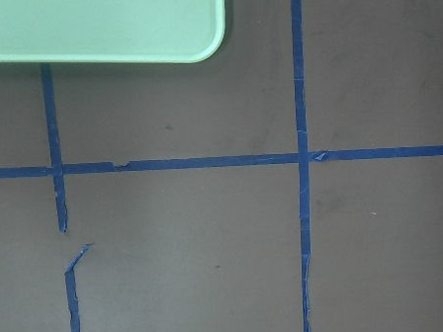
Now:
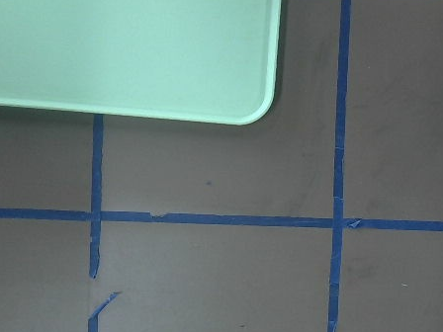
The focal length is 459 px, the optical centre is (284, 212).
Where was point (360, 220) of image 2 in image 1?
[325, 153]
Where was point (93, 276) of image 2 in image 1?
[63, 230]
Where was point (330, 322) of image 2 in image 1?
[304, 255]
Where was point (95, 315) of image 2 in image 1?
[71, 268]
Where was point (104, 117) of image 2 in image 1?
[50, 66]
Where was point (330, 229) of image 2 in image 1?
[296, 164]
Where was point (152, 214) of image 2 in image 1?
[115, 164]
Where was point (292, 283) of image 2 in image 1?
[262, 220]
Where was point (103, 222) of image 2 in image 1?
[65, 176]
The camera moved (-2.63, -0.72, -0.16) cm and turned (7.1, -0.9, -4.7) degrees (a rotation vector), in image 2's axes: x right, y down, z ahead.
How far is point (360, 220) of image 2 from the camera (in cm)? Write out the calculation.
Match in image 1: (325, 153)
Lens distortion: small
With the camera's turn undone = (325, 153) rotated by (-7.1, 0.9, 4.7) degrees = (334, 214)
Parallax in x = 334 - 360 = -26 px
Pixels from centre = 334 - 284 = 50 px
Depth = (focal length * move right - pixels from centre * move ahead) / parallax = (459 * (-2.63) - 50 * (-0.16)) / (-26) = (-1207.17 - (-8)) / (-26) = -1199.17 / (-26) = 46.1 cm
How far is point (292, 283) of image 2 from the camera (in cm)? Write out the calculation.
Match in image 1: (262, 220)
Lens distortion: small
With the camera's turn undone = (262, 220) rotated by (-7.1, 0.9, 4.7) degrees = (266, 276)
Parallax in x = 266 - 292 = -26 px
Pixels from centre = 266 - 284 = -18 px
Depth = (focal length * move right - pixels from centre * move ahead) / parallax = (459 * (-2.63) - (-18) * (-0.16)) / (-26) = (-1207.17 - 2.88) / (-26) = -1210.05 / (-26) = 46.5 cm
